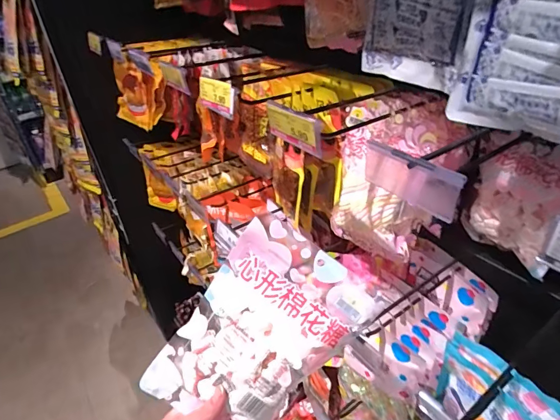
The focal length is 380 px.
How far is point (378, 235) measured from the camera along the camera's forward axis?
23.52 inches

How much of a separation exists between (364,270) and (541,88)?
1.492 feet

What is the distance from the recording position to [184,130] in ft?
3.309

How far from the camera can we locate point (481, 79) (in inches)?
15.05

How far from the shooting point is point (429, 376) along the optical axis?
612 millimetres

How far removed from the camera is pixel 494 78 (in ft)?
1.208

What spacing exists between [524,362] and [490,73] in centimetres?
56.9

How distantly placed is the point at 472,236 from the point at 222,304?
47.7 centimetres

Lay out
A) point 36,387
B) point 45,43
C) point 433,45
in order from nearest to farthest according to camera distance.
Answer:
point 433,45
point 45,43
point 36,387

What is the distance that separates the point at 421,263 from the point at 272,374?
462 mm

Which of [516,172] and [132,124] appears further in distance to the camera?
[132,124]

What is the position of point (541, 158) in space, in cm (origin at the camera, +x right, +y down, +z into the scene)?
(34.8, -6.8, 50.2)

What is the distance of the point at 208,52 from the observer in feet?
3.108

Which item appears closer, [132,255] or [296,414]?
[296,414]

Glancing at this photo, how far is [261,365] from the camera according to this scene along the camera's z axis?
386 mm

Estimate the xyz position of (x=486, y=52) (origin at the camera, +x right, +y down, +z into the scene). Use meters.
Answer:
(0.202, -0.154, 0.368)

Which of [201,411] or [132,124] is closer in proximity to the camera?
[201,411]

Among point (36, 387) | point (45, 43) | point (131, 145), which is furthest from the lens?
point (36, 387)

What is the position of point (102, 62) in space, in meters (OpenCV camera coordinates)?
(-0.477, -0.397, 1.012)

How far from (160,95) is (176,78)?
15.70 inches

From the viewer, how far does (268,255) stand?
15.51 inches

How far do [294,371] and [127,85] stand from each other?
3.120ft

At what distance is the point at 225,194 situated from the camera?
2.938 ft
